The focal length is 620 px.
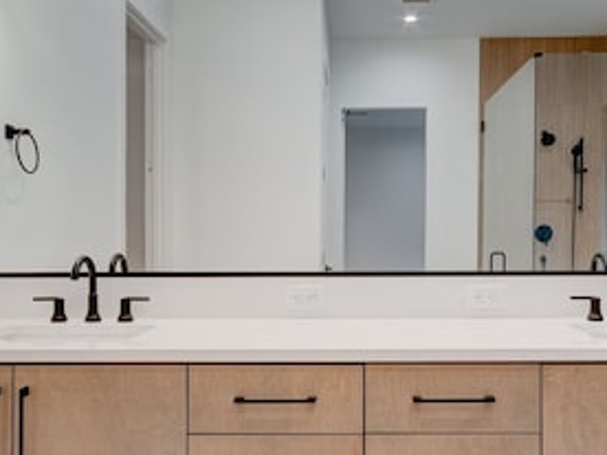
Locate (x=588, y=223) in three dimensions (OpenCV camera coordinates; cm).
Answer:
(86, -1, 178)

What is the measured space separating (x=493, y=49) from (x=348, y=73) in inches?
17.8

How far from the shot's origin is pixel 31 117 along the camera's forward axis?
2.03 m

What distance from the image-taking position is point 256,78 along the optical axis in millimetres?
1916

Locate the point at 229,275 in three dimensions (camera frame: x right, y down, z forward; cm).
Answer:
(-21, 15, 192)

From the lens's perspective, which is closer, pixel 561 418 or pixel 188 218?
pixel 561 418

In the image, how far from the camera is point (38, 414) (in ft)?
4.81

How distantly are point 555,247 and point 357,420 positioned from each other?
2.75 ft

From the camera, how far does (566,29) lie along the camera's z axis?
1789 mm

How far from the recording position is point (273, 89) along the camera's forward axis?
1914 mm

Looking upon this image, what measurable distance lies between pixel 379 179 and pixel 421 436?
79 cm

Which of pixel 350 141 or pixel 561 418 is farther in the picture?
pixel 350 141

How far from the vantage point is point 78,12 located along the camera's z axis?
203 cm

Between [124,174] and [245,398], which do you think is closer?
[245,398]

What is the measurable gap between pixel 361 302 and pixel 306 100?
0.64m

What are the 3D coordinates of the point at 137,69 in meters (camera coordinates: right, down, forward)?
(-0.50, -0.49, 1.98)

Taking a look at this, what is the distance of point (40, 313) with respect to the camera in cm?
196

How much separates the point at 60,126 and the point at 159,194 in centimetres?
39

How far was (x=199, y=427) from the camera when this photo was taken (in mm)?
1435

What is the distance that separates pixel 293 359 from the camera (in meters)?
1.42

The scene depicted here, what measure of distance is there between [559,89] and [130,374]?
1421 millimetres
